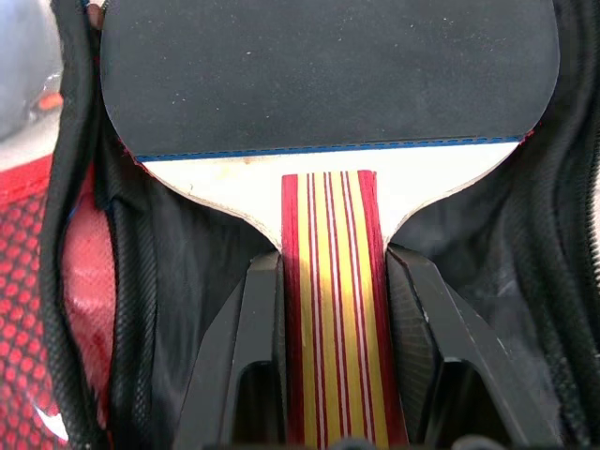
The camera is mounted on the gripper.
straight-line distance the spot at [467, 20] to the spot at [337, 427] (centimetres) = 12.7
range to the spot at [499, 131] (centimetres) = 10.9
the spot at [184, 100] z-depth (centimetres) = 11.4
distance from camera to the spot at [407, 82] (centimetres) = 11.4
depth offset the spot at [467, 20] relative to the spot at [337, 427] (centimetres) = 4.5
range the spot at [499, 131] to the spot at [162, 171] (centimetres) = 10.0
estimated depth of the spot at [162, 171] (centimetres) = 10.6
